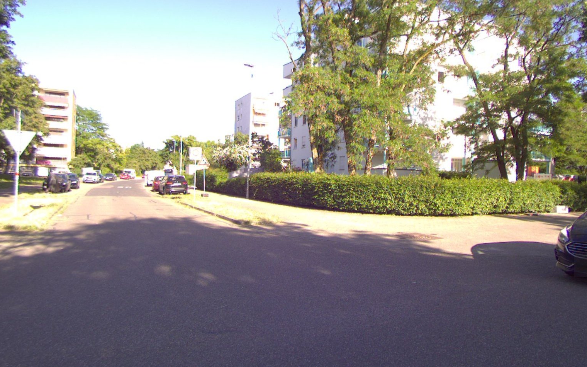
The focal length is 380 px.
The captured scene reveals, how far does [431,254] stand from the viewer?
8.49 metres

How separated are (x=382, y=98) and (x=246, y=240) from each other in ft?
41.6

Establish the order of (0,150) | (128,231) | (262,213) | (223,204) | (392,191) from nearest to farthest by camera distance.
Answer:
1. (128,231)
2. (262,213)
3. (392,191)
4. (223,204)
5. (0,150)

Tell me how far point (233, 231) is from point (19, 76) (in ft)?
121

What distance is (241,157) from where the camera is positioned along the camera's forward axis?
51.7 m

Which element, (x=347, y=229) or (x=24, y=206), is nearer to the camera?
(x=347, y=229)

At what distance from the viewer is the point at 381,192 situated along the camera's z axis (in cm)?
1583

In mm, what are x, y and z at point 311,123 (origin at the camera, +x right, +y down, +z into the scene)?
(1029, -3514, 23122)

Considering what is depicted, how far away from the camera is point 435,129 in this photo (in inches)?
917

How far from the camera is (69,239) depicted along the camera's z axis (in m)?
8.52

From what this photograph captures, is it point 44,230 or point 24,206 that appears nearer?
point 44,230

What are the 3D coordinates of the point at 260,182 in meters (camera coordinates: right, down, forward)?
(-2.08, -0.09, 23.43)

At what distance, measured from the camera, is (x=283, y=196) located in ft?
68.7

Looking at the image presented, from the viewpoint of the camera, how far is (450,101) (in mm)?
39269

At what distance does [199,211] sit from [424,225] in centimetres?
908

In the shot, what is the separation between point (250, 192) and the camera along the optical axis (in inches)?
992

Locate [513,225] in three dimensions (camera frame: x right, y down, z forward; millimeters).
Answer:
(7434, 1366, 13366)

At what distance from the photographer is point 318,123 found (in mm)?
20972

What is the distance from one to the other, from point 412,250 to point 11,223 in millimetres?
10685

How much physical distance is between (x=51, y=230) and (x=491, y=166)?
31.9 metres

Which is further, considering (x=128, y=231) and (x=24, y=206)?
(x=24, y=206)

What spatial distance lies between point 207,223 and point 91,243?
4.49m

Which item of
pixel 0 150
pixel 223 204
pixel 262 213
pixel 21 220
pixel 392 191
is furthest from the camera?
pixel 0 150
